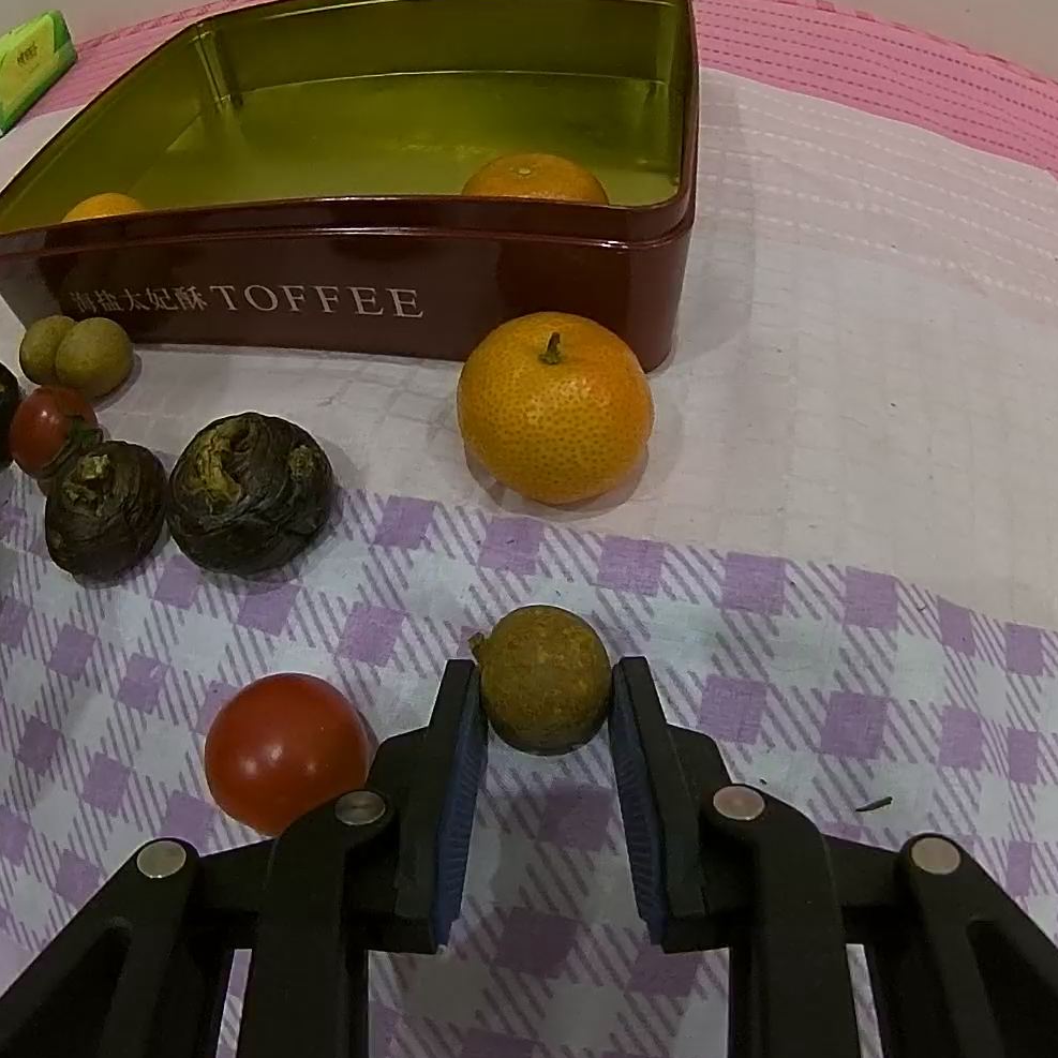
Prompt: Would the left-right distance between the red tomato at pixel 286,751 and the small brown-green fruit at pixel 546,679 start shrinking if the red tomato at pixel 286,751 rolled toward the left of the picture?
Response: no

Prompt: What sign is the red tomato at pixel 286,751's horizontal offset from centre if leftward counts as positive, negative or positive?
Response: positive

